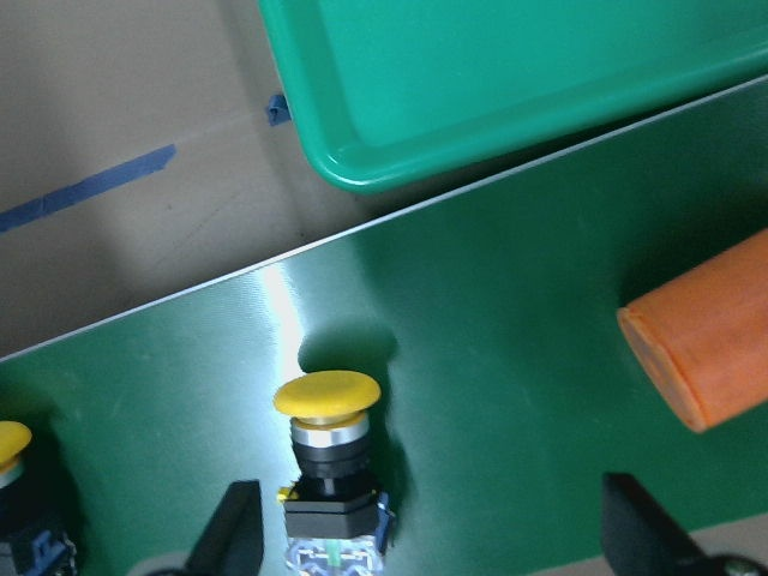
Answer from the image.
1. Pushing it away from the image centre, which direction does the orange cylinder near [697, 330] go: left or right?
right
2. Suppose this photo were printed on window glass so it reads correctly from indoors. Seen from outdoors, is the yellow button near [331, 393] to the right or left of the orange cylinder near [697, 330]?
right
